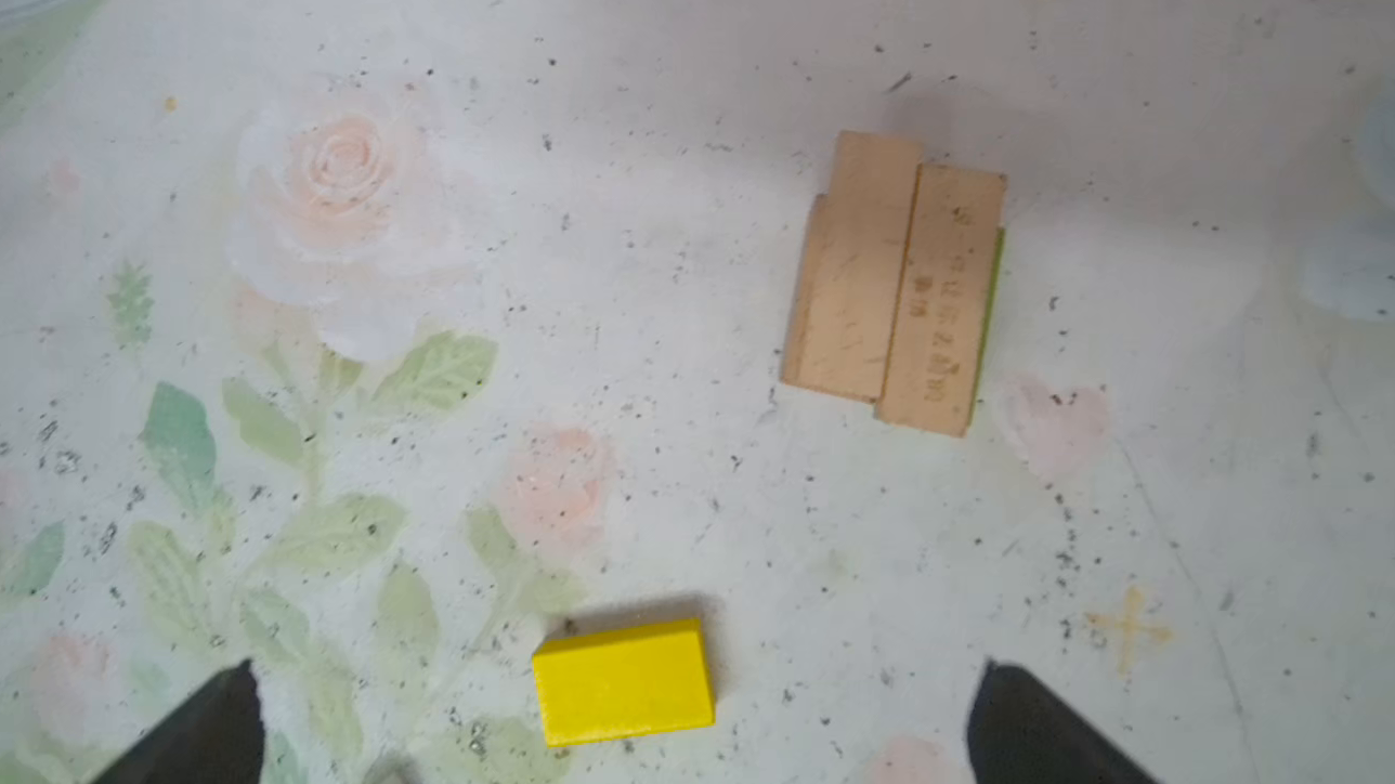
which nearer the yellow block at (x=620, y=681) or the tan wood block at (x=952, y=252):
The tan wood block
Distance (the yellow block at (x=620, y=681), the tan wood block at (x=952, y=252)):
0.17 metres
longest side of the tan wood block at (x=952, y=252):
0.07 metres
